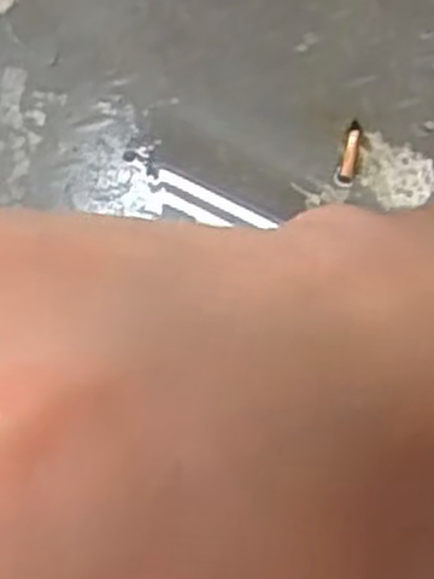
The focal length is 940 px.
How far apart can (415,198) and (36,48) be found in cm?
33.1

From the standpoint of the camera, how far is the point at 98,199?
76.7 cm

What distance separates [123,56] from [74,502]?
29.00 inches

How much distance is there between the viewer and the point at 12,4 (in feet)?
2.714

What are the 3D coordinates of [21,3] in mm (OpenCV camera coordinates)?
(-160, -236, 827)

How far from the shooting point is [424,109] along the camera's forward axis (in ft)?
2.524

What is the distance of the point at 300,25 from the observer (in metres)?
0.795

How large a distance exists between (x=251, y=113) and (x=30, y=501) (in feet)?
2.293

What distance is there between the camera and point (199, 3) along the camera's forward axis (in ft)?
2.623

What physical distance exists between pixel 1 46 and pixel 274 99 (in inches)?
8.96

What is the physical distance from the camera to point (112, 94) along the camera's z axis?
797 millimetres

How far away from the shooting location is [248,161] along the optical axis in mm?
755

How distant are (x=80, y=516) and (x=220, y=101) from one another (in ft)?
2.303

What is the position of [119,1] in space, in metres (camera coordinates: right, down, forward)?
(-0.078, -0.237, 0.818)

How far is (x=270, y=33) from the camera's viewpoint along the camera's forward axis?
0.789 m

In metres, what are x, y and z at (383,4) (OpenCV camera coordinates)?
(0.140, -0.236, 0.792)

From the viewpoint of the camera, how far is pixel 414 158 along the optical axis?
2.496 feet

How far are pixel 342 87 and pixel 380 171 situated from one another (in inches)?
3.04
